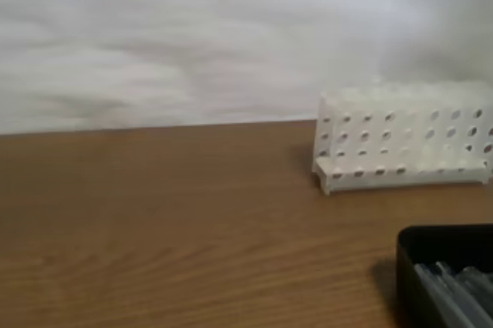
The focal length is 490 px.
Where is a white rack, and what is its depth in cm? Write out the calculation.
Location: (403, 134)
Endpoints: (407, 85), (414, 183)
Apparent size = √((414 − 407)² + (183 − 85)²) = 98 px
True size ≈ 9.9 cm
Distance from the camera = focal length × true size ÷ apparent size = 490 × 9.9 ÷ 98 = 49.5 cm
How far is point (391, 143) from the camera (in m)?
0.468
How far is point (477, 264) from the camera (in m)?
0.370
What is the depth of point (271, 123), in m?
0.644
